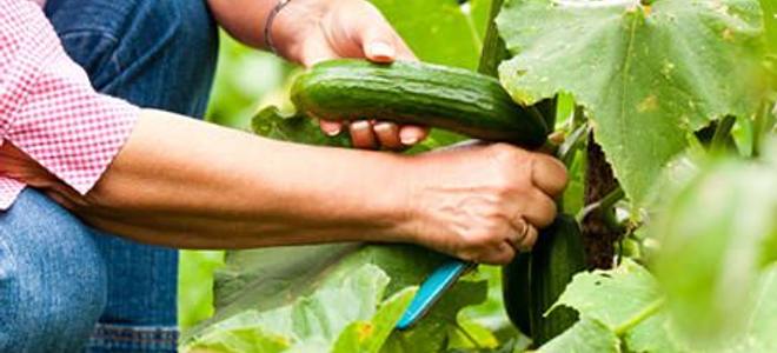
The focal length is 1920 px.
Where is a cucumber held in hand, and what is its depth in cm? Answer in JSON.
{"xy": [417, 99], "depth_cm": 122.1}
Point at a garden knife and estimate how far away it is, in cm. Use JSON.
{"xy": [433, 290], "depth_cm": 123.7}
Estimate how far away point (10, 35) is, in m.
1.19
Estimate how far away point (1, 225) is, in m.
1.18
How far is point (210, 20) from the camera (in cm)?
148.4
